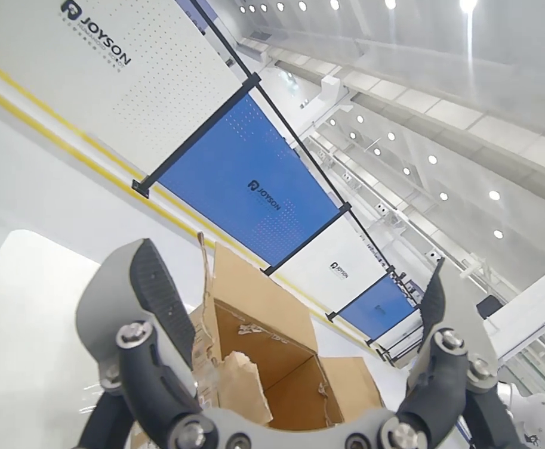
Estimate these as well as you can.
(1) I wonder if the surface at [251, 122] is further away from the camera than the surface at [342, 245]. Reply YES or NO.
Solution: NO
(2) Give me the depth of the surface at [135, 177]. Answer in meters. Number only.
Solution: 2.21
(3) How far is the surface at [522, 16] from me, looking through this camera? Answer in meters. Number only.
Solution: 4.88
